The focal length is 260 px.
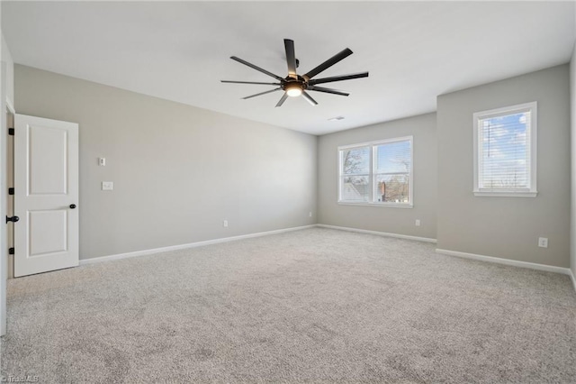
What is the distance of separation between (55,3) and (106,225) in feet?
9.44

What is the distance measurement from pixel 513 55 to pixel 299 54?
102 inches

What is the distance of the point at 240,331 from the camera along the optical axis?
2.01m

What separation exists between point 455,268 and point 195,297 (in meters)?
3.44

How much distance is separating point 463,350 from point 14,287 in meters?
4.40

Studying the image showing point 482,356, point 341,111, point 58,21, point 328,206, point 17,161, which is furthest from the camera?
point 328,206

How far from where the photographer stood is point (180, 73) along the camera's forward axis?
3.59 m

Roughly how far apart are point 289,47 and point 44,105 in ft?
11.5

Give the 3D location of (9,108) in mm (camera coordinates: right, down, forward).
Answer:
(-3262, -975, 3037)

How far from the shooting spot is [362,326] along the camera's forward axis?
6.80 feet

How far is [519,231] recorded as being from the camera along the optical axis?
3695mm

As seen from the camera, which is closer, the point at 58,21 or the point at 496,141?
the point at 58,21

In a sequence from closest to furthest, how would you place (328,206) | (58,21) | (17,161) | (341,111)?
1. (58,21)
2. (17,161)
3. (341,111)
4. (328,206)

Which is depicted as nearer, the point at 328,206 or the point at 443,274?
the point at 443,274

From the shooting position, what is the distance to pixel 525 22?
252 cm

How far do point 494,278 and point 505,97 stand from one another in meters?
2.62

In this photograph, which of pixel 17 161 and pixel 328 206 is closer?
pixel 17 161

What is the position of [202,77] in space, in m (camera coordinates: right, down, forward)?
(-1.22, -1.64, 3.73)

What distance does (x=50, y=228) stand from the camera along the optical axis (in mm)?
3445

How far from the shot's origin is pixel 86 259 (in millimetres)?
3814

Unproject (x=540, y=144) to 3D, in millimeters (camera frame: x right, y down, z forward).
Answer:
(3422, -641, 3516)

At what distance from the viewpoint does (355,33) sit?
8.82ft

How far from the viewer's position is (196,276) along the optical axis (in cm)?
329
